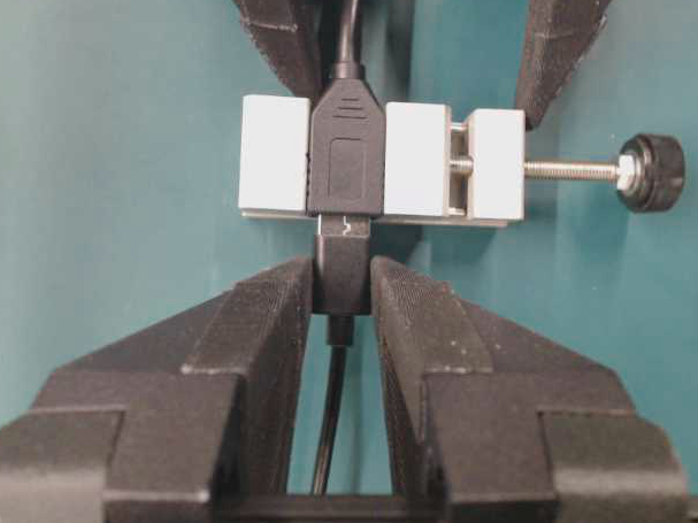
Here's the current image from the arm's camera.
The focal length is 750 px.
Seen from the camera, point (350, 192) lies at a depth of 7 inches.
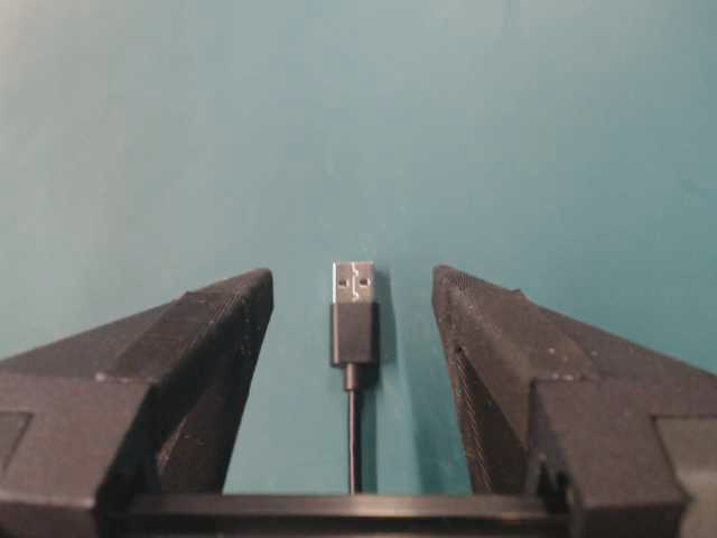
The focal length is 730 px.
Seen from the camera, point (573, 70) lies at a depth of 9 inches.
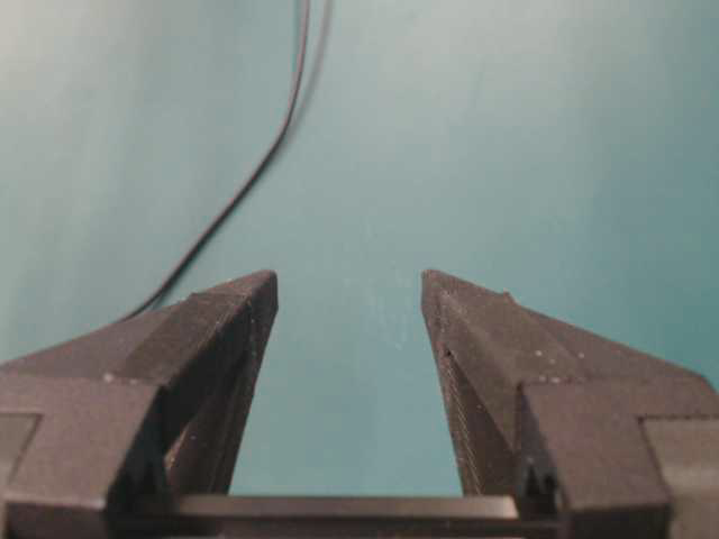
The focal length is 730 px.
Seen from the camera, point (583, 252) lies at a depth of 14 inches.
